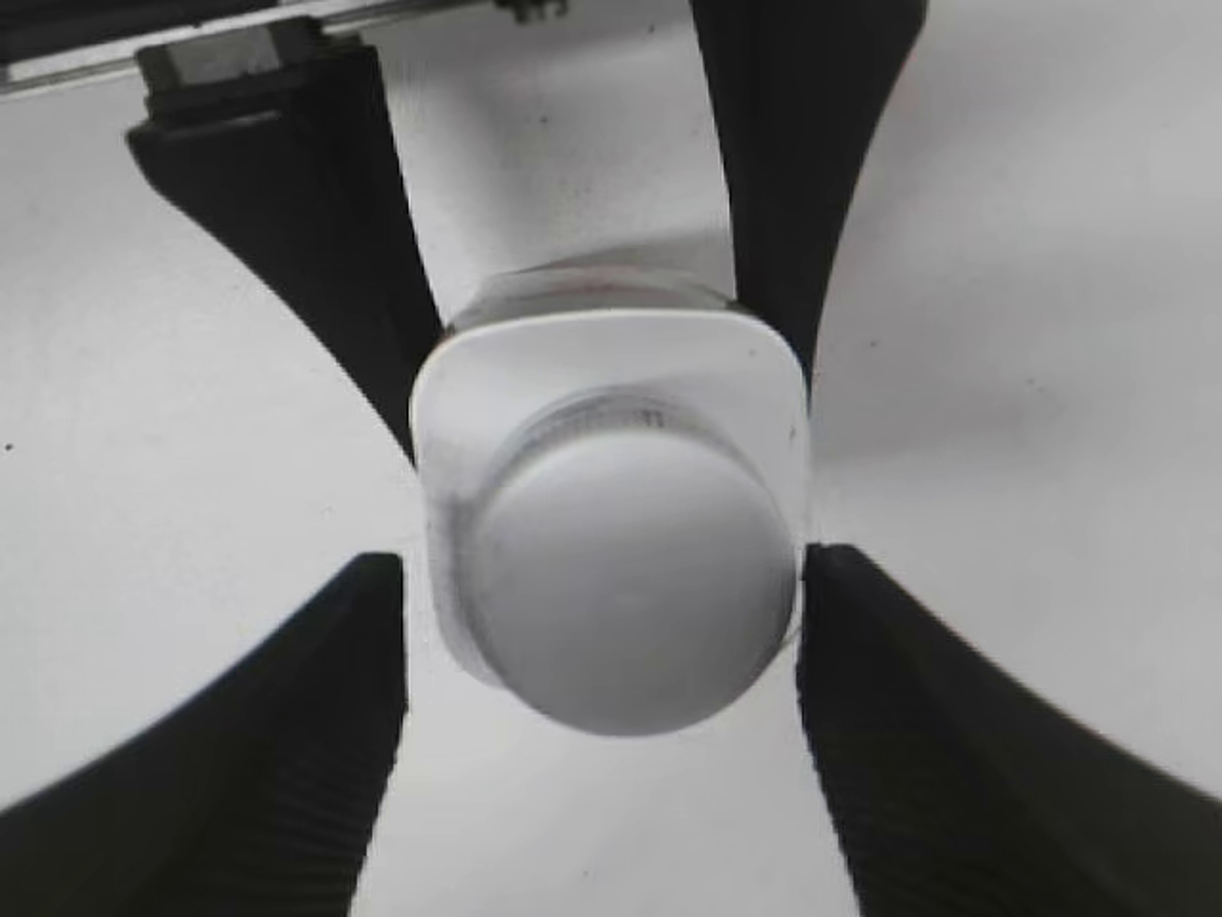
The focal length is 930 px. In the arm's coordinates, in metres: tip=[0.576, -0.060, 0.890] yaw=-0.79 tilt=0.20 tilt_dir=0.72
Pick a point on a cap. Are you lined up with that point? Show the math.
Cap: at (631, 593)
Going straight down, the gripper lands at: (606, 620)
Error right in the picture: about 0.001 m
Error up in the picture: about 0.013 m
Picture right, in the arm's axes = (cos(yaw), sin(yaw)) = (cos(-0.79), sin(-0.79)) = (0.704, -0.710)
Picture up, in the arm's axes = (-sin(yaw), cos(yaw)) = (0.710, 0.704)
Move = error right * picture right + error up * picture up = 0.001 * (0.704, -0.710) + 0.013 * (0.710, 0.704) = (0.010, 0.008) m
New position = tip + move = (0.576, -0.060) + (0.010, 0.008) = (0.586, -0.052) m
Distance to move = sqrt(0.010^2 + 0.008^2) = 0.013 m
Lined up (within 0.02 m)? 0.013 < 0.02, so yes
